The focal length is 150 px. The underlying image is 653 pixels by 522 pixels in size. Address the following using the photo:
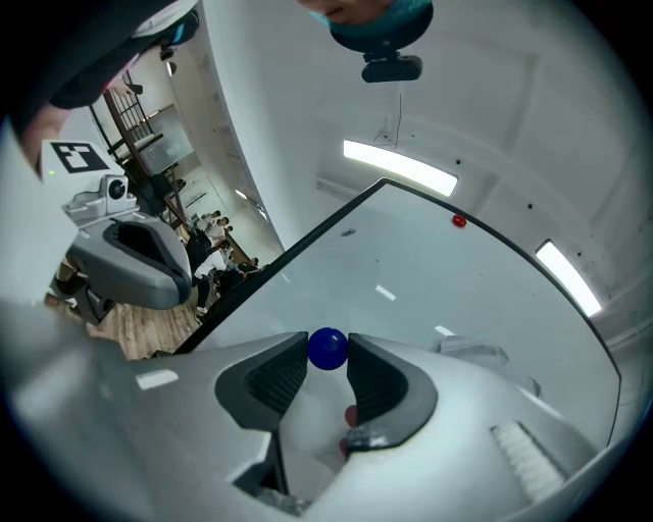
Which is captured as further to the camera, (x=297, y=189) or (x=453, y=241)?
(x=297, y=189)

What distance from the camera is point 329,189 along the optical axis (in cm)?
318.4

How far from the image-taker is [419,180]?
1259 mm

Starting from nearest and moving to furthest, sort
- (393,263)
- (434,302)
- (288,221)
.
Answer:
(434,302), (393,263), (288,221)

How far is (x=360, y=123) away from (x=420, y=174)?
1.50 m

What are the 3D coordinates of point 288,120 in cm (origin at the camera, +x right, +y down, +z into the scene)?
(-69.0, -240.8, 210.4)

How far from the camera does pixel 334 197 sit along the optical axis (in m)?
3.32

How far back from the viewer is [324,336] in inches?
4.30

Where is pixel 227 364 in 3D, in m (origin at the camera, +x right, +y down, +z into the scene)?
(-0.046, 0.049, 0.055)

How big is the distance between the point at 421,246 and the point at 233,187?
21.553ft

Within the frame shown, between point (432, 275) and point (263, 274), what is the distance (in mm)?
248

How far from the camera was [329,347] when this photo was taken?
0.349 ft

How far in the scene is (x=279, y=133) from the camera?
7.113 ft

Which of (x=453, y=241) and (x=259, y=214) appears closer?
(x=453, y=241)

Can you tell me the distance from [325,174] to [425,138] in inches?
81.42

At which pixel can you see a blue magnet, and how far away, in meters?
(328,349), 0.106 meters

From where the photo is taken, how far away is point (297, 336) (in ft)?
0.33

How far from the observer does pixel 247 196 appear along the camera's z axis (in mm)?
4874
